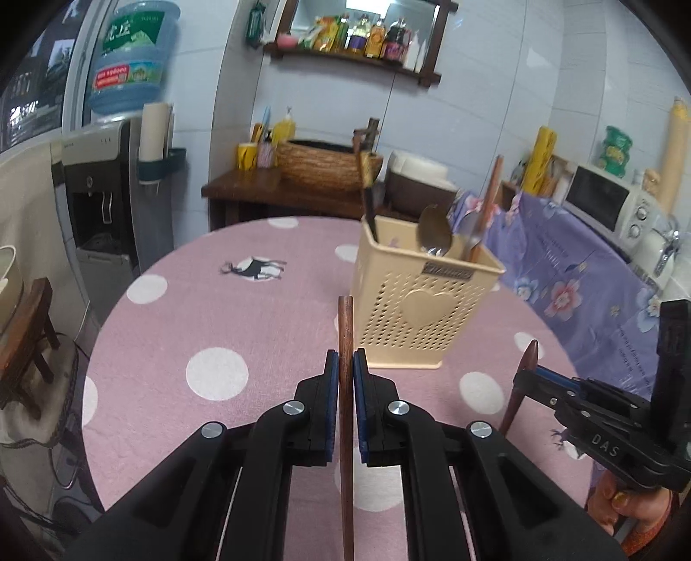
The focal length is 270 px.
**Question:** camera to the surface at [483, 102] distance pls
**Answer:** It's roughly 0.914 meters from the lens.

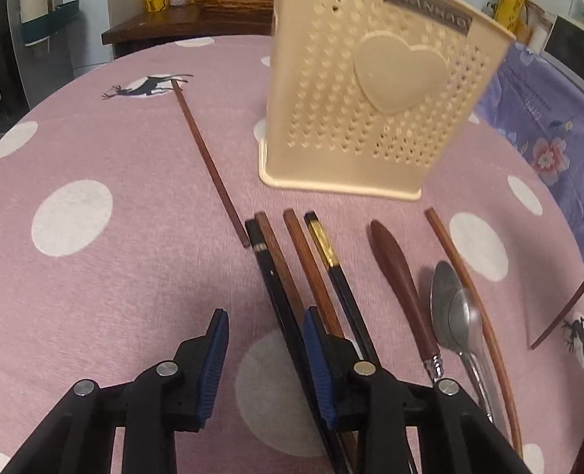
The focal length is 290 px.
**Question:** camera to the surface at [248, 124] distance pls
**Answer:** It's roughly 0.241 meters from the lens.

